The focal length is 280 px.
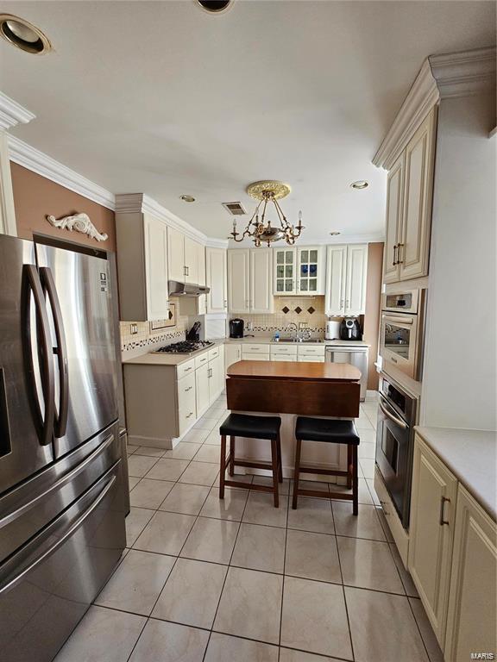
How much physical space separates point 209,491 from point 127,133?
106 inches

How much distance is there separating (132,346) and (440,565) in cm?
312

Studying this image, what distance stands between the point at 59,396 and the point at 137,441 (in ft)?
7.20

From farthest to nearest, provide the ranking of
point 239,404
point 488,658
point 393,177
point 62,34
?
point 239,404 → point 393,177 → point 62,34 → point 488,658

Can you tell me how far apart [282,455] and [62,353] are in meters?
2.03

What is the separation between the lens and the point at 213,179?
243 cm

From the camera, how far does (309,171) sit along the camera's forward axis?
2.27 m

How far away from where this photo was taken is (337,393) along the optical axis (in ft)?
7.47

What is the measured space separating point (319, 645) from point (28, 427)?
163 cm

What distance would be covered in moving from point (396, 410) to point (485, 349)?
0.58 meters

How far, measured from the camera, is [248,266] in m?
5.02

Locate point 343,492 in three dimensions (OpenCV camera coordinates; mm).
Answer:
(789, 1340, 2359)

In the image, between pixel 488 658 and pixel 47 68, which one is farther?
pixel 47 68

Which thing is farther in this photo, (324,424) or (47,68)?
(324,424)

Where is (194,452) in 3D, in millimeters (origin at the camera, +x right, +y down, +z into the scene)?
(-578, 1308, 3053)

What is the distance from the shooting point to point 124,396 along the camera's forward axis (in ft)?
10.2

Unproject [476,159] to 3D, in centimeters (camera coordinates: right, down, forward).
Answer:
(104, -78, 130)

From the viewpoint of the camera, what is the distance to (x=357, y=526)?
6.64 feet

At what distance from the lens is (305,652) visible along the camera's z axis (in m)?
1.29

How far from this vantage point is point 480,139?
4.26ft

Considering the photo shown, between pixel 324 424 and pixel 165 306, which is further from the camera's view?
pixel 165 306

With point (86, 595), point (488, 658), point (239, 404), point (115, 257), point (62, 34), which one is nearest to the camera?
point (488, 658)

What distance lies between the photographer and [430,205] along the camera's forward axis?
53.7 inches
